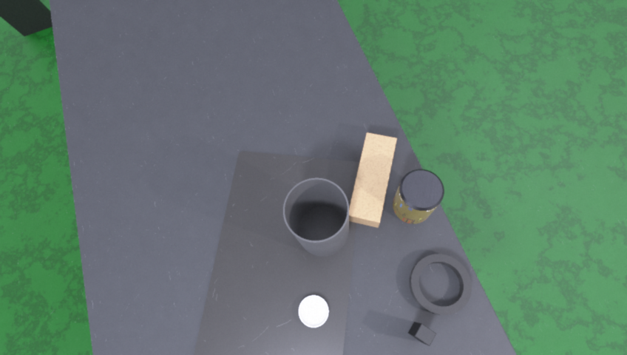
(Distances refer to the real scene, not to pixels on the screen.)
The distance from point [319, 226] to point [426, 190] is 218 mm.
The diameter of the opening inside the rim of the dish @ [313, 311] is 51 mm.
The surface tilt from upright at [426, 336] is 90 degrees.
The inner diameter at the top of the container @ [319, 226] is 97 mm.
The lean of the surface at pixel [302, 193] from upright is 0 degrees.
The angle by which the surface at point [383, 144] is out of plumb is 90 degrees.
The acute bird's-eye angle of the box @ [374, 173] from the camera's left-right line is 76 degrees.
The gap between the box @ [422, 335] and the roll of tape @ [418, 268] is 28 mm.
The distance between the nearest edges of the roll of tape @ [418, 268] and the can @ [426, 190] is 64 mm.
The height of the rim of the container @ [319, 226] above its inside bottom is 162 mm.
